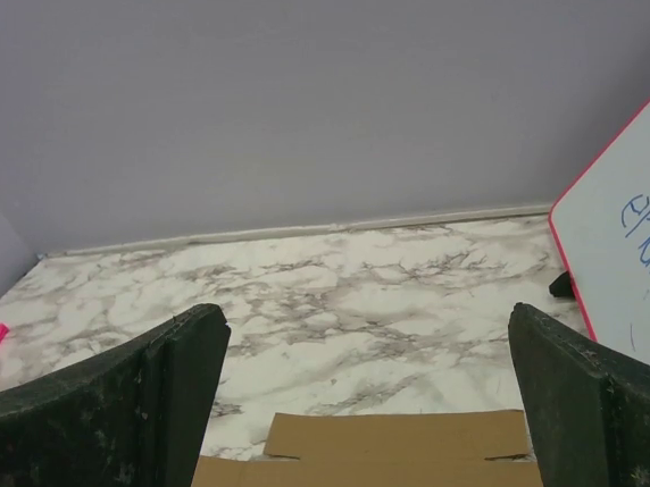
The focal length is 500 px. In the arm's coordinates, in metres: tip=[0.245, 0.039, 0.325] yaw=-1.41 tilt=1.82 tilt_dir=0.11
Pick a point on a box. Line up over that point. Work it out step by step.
Box: at (364, 467)
Where the gripper would land: below the image
Gap right in the image ≈ -0.079 m
Gap up in the image ≈ 0.144 m
Image right, in the arm's axes = (cos(yaw), sin(yaw)) = (cos(-1.41), sin(-1.41)) = (0.160, -0.987)
Image up, in the arm's axes = (-sin(yaw), cos(yaw)) = (0.987, 0.160)
Move = gap right × image right + gap up × image up = -0.079 × (0.160, -0.987) + 0.144 × (0.987, 0.160) = (0.129, 0.101) m
Goal = tip + move = (0.245, 0.039) + (0.129, 0.101) = (0.374, 0.140) m
Distance to move = √(0.129² + 0.101²) = 0.164 m
Lined up already (within 0.02 m)? 0.164 ≥ 0.02, so no
